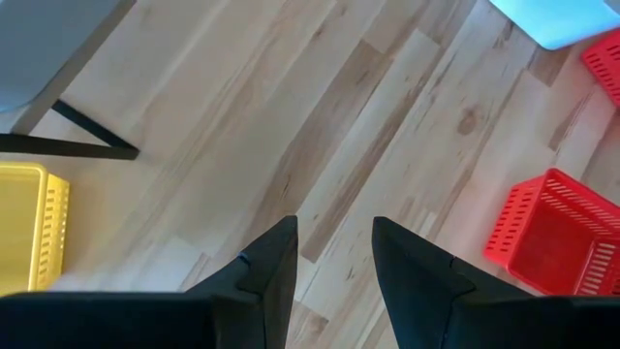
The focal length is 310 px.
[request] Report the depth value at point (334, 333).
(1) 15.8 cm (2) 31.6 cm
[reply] 2
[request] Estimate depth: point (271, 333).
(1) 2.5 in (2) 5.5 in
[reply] 1
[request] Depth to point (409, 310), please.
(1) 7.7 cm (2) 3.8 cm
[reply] 1
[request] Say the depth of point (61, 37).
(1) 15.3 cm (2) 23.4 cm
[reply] 1
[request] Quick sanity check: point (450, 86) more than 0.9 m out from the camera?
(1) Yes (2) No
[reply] 2
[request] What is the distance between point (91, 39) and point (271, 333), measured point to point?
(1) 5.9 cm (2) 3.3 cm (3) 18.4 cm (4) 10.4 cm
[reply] 3
